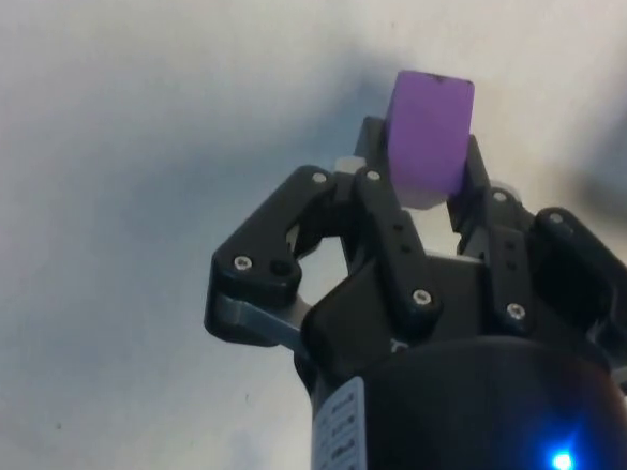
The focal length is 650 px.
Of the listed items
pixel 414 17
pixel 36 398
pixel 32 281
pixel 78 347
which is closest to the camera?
pixel 414 17

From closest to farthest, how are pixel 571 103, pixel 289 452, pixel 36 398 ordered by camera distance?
pixel 571 103 < pixel 36 398 < pixel 289 452

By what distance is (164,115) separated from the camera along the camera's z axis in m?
0.294

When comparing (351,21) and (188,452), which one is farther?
(188,452)

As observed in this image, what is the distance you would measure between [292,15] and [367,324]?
0.550 feet

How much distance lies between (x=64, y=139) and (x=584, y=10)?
0.753 feet

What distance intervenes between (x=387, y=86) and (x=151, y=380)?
0.239m

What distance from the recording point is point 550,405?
10.8 centimetres

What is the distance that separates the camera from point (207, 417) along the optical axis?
0.428 metres

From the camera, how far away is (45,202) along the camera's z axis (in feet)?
1.067

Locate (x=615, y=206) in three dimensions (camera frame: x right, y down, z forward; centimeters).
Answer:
(14.7, -1.4, 31.9)

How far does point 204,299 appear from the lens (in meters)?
0.363

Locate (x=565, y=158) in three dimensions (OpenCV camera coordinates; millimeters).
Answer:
(117, -35, 303)

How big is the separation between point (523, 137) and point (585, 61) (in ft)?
0.132

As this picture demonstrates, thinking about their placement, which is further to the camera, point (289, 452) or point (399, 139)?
point (289, 452)

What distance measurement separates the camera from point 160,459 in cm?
45.8

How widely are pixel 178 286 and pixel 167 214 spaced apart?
48mm

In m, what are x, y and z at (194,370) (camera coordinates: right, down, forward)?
(-0.073, 0.084, 0.400)

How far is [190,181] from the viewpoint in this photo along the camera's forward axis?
31.6 cm

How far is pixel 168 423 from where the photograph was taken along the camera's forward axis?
0.433 meters

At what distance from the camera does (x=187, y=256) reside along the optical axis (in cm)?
34.4

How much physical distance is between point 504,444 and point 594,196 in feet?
0.804

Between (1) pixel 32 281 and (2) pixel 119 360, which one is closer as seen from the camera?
(1) pixel 32 281
